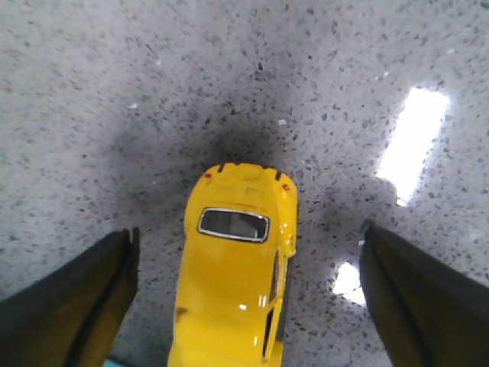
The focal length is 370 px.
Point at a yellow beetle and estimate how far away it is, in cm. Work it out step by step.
Position in the image: (241, 206)
Opposite edges: (181, 262), (286, 274)
Size in pixels = sqrt((286 - 181)^2 + (274 - 262)^2) = 106 px
Real size ≈ 4.0 cm
Depth = focal length * real size / size in pixels = 370 * 4.0 / 106 = 14.0 cm
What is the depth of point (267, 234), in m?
0.13
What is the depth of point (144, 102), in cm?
17.5
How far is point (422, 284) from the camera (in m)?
0.08
